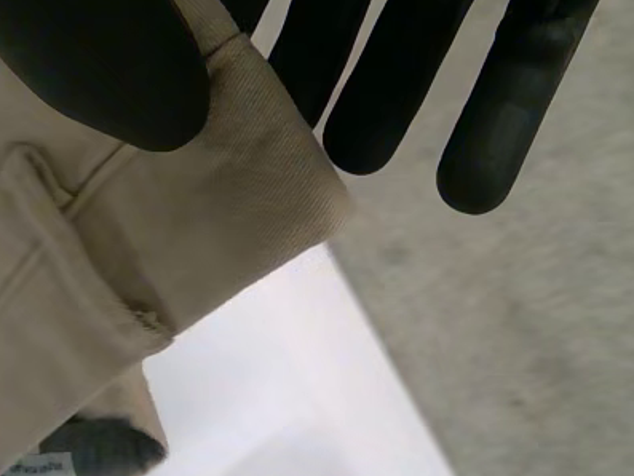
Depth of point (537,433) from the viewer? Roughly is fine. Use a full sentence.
The depth of point (537,433) is 69 centimeters.
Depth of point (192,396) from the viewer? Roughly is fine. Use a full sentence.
The depth of point (192,396) is 48 centimeters.
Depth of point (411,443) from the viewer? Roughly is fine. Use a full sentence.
The depth of point (411,443) is 70 centimeters.
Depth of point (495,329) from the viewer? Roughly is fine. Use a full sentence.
The depth of point (495,329) is 70 centimeters.
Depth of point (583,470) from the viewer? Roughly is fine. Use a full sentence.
The depth of point (583,470) is 67 centimeters.
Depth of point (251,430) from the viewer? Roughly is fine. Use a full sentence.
The depth of point (251,430) is 51 centimeters.
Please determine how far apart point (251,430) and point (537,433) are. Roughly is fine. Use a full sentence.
Point (537,433) lies at a distance from point (251,430) of about 34 centimeters.
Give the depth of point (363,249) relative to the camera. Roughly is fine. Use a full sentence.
From where the picture was taken, point (363,249) is about 76 centimeters away.
